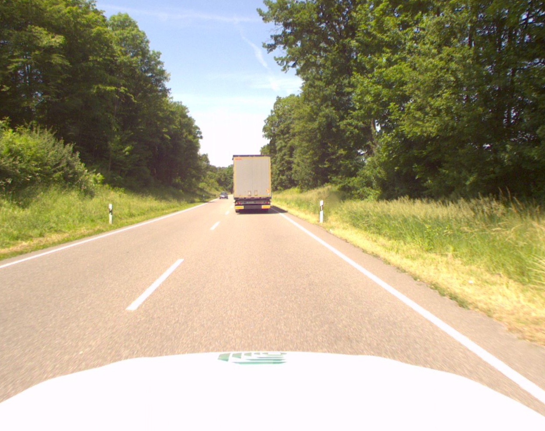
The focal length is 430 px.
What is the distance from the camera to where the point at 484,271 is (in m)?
8.78

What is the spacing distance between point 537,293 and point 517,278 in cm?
146

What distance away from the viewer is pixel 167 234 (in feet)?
51.0

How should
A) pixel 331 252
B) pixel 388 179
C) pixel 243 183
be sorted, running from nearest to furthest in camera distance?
pixel 331 252, pixel 388 179, pixel 243 183

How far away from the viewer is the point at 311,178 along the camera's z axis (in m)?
52.9

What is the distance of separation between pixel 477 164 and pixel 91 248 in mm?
11909

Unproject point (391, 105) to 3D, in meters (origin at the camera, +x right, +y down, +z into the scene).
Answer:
(4.60, -4.27, 16.84)

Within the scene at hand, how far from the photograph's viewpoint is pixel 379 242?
40.2 feet

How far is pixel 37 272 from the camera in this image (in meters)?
8.20

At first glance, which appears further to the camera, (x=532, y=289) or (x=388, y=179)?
(x=388, y=179)

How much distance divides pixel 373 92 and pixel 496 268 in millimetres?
11956

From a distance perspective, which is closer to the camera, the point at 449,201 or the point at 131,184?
the point at 449,201

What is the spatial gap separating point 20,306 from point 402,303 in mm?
5224

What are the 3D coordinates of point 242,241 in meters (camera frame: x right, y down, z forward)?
(-0.96, 0.77, 13.10)

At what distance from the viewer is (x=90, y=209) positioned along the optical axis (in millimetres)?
25301

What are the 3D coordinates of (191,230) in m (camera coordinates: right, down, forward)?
(-3.30, 0.57, 16.99)

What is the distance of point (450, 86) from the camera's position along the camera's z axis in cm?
1390

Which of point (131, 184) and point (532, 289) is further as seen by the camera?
point (131, 184)

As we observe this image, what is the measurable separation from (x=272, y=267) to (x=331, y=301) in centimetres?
266

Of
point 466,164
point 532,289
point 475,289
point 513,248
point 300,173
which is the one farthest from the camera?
point 300,173

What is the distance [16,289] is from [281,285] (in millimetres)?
4294

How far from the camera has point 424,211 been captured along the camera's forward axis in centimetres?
1217

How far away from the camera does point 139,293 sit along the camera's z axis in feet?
20.8
